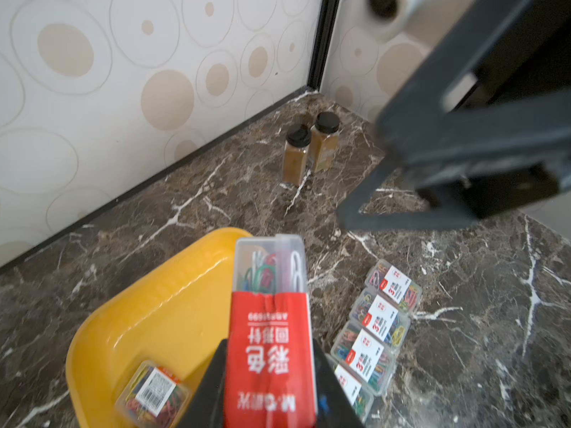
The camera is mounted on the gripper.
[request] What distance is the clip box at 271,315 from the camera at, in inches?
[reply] From the lens, the clip box at 271,315 is about 2.7 in away.
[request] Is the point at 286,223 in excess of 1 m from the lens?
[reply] no
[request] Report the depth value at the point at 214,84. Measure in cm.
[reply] The point at 214,84 sits 48.4 cm from the camera.
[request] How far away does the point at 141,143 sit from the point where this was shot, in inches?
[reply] The range from the camera to the point at 141,143 is 17.0 in.
